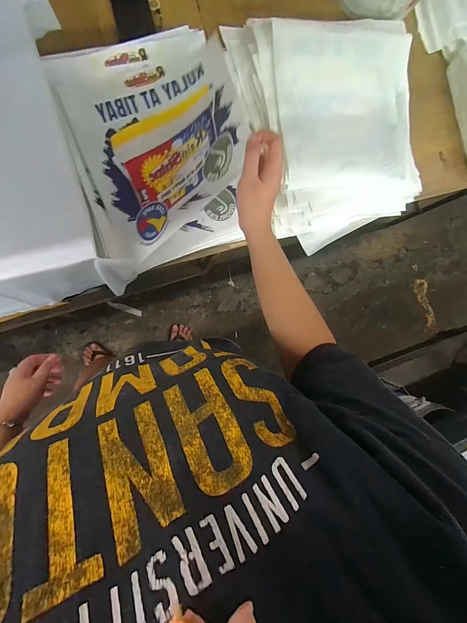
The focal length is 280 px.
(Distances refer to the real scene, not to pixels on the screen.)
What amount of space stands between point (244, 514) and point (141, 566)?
0.200ft

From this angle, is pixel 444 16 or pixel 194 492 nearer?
pixel 194 492

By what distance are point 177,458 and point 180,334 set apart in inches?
45.26

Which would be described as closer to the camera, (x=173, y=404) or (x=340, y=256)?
(x=173, y=404)

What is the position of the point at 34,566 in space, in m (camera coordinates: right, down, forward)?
(-0.112, 0.144, 0.158)

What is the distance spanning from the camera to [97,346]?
1.260m

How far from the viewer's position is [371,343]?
1538 mm

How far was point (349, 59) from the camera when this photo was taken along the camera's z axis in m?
0.606

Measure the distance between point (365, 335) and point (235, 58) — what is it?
1378mm

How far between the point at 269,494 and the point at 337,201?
0.638m

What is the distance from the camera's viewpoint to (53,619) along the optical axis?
13.9 cm

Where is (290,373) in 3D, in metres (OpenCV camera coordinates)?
(0.083, 0.090, 0.409)

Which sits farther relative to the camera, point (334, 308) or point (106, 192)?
point (334, 308)

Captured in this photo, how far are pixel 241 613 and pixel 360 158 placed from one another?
74.9 centimetres

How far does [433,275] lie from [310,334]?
1.661 m

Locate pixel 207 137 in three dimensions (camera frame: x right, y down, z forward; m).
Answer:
(-0.043, -0.296, 0.476)

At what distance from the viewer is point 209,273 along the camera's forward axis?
1.338 metres

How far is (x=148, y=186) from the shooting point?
21.33 inches

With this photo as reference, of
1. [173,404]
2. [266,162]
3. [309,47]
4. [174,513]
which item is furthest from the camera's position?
[309,47]

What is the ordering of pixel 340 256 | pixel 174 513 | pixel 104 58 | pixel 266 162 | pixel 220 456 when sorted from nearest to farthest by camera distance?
1. pixel 174 513
2. pixel 220 456
3. pixel 266 162
4. pixel 104 58
5. pixel 340 256

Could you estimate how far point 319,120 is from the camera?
0.612 metres

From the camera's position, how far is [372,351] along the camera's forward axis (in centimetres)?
153.7

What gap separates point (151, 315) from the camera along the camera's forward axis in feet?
4.386
